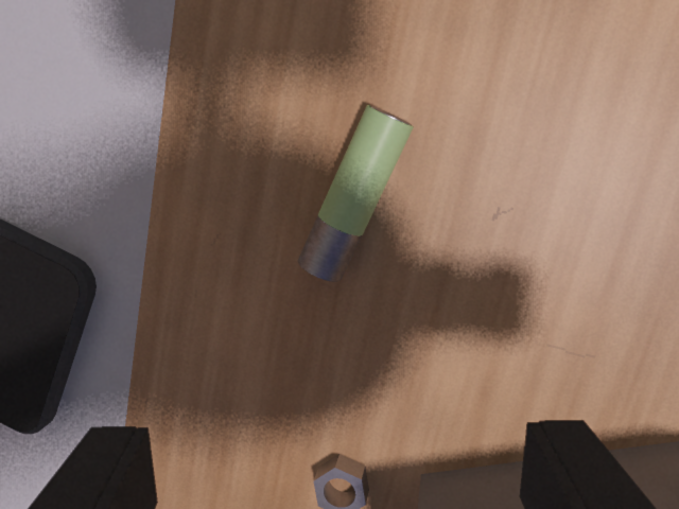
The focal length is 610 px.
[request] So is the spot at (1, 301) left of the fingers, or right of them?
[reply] left
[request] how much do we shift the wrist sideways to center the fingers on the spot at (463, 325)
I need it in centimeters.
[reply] right: 3.9
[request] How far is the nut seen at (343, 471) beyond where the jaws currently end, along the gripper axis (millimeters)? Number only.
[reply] 73
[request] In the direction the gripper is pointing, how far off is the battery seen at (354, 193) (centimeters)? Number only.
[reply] 7.3
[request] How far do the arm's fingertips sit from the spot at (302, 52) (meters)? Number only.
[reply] 0.117
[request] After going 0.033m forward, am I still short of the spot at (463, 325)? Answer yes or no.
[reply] yes
